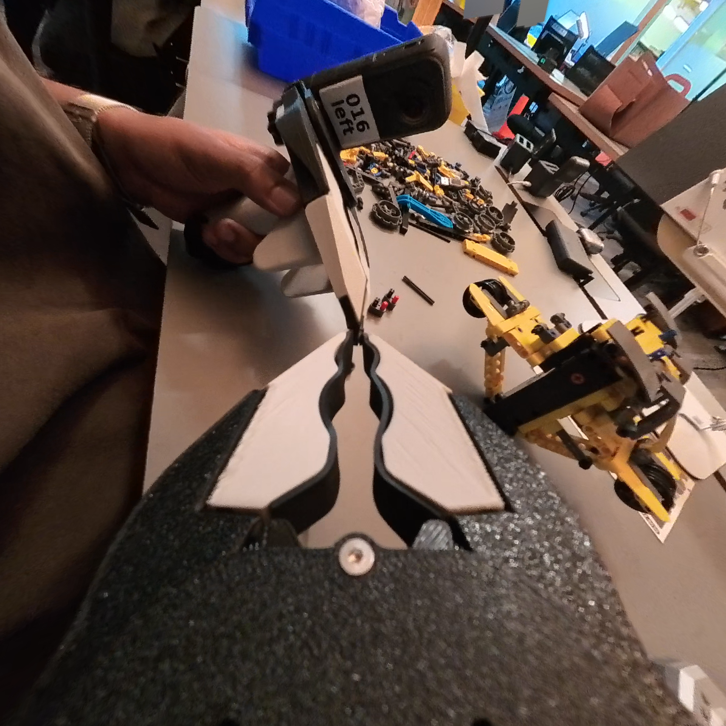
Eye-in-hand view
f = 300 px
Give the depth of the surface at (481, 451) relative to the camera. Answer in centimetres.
7.6 cm
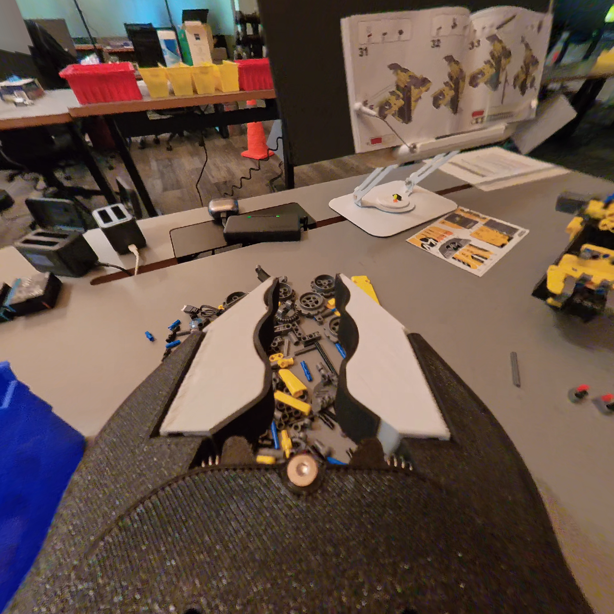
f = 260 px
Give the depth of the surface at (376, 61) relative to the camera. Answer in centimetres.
29.4 cm
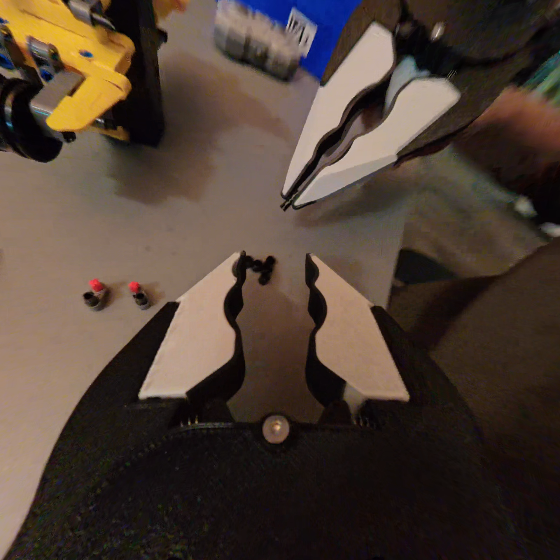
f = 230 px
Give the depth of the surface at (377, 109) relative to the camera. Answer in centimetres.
17.4 cm
